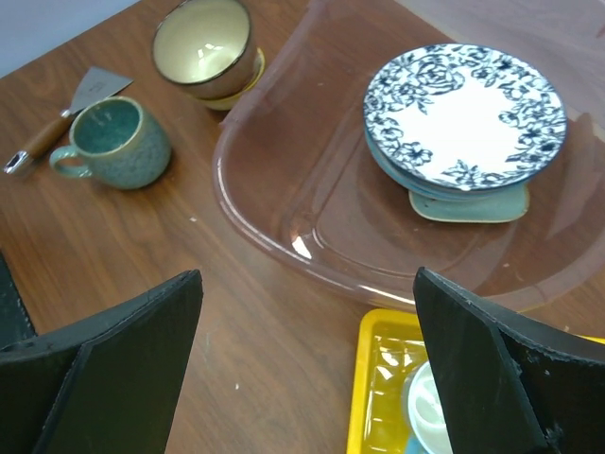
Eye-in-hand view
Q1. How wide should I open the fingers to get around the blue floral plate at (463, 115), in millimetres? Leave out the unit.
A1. 215

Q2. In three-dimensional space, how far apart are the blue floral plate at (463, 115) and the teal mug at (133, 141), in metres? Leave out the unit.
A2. 0.39

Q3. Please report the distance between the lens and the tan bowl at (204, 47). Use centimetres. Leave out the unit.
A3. 48

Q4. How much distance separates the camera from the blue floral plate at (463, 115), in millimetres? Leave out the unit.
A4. 427

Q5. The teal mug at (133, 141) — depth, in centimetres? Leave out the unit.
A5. 44

